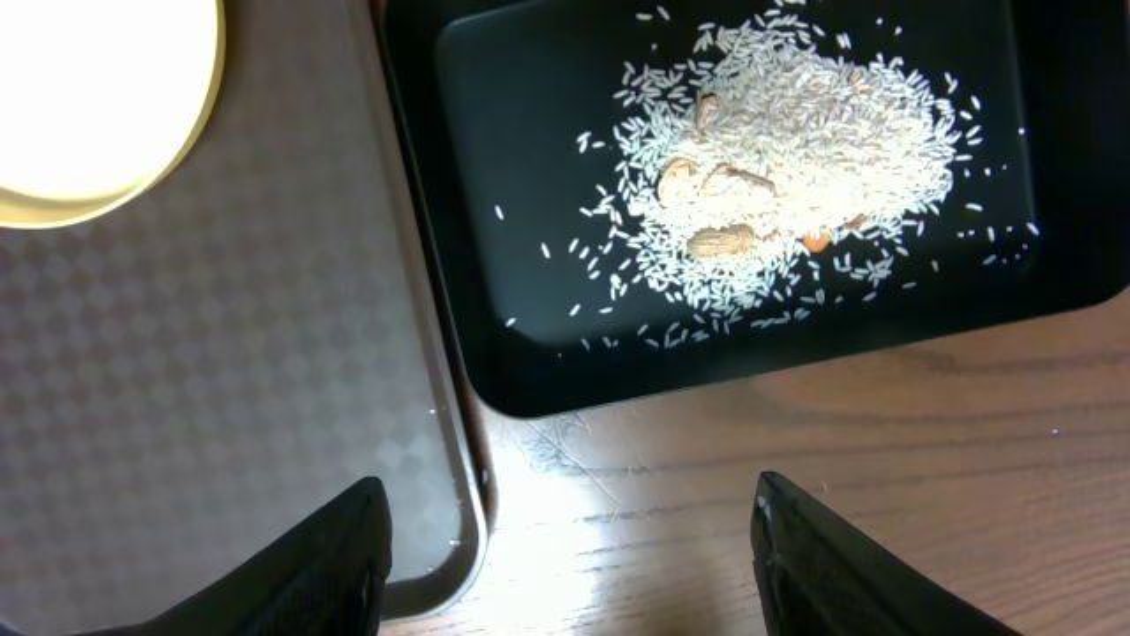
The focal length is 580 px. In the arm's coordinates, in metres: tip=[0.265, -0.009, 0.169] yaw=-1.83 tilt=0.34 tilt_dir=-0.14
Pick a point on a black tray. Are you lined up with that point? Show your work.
Black tray: at (504, 64)
Going straight down, the gripper lands at: (576, 353)
Error right in the picture ≈ -0.035 m
Error up in the picture ≈ 0.131 m
Picture right, in the arm's axes = (cos(yaw), sin(yaw)) = (cos(-1.83), sin(-1.83)) = (-0.256, -0.967)
Picture up, in the arm's axes = (-sin(yaw), cos(yaw)) = (0.967, -0.256)
Move = error right * picture right + error up * picture up = -0.035 * (-0.256, -0.967) + 0.131 * (0.967, -0.256) = (0.136, 0.000) m
New position = tip + move = (0.265, -0.009) + (0.136, 0.000) = (0.401, -0.009) m
Distance to move = sqrt(0.136^2 + 0.000^2) = 0.136 m
Lined up (within 0.02 m)? 0.136 >= 0.02, so no
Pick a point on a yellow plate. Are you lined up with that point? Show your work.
Yellow plate: at (112, 62)
Going straight down, the gripper lands at: (576, 353)
Error right in the picture ≈ -0.218 m
Error up in the picture ≈ 0.134 m
Picture right, in the arm's axes = (cos(yaw), sin(yaw)) = (cos(-1.83), sin(-1.83)) = (-0.256, -0.967)
Picture up, in the arm's axes = (-sin(yaw), cos(yaw)) = (0.967, -0.256)
Move = error right * picture right + error up * picture up = -0.218 * (-0.256, -0.967) + 0.134 * (0.967, -0.256) = (0.185, 0.177) m
New position = tip + move = (0.265, -0.009) + (0.185, 0.177) = (0.450, 0.168) m
Distance to move = sqrt(0.185^2 + 0.177^2) = 0.256 m
Lined up (within 0.02 m)? 0.256 >= 0.02, so no
